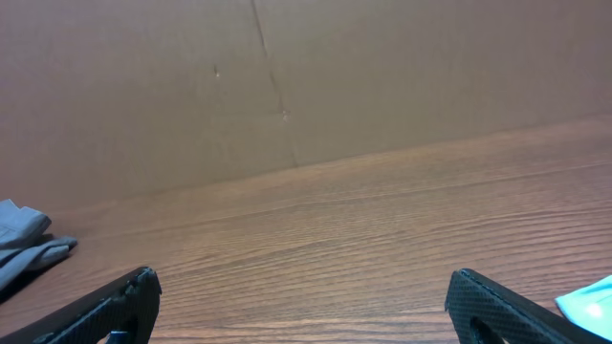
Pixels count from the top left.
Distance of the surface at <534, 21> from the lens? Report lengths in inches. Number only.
19.6

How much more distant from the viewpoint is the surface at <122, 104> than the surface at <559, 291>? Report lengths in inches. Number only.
13.7

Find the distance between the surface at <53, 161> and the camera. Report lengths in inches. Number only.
27.4

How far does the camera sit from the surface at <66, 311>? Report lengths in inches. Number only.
2.5

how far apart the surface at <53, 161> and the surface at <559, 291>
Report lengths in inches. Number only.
35.9

